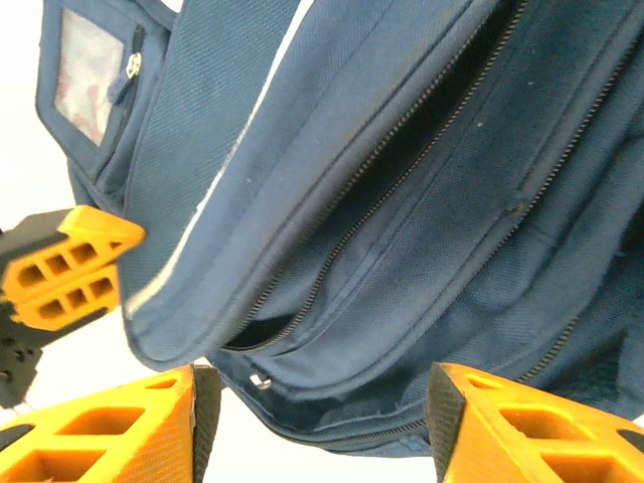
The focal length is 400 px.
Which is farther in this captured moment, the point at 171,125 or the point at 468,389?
the point at 171,125

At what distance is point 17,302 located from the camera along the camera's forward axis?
0.183 meters

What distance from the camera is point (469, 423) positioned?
6.9 cm

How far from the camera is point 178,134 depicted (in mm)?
202

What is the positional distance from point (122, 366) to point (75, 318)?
24.4 centimetres

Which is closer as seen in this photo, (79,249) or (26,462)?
(26,462)

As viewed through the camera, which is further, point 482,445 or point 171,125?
point 171,125

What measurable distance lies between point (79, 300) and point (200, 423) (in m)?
0.156

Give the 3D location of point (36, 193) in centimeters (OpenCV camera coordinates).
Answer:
(-39.9, -6.4, 55.4)

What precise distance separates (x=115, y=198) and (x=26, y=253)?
0.080 metres

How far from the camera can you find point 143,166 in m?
0.217

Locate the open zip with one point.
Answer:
(403,151)

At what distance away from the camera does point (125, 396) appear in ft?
0.239

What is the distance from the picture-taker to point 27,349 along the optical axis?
0.206m

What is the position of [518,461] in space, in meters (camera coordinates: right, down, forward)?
(0.028, 0.031, 0.054)

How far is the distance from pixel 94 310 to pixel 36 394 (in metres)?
0.523

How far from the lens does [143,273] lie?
201 millimetres

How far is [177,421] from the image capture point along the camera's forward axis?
0.232ft
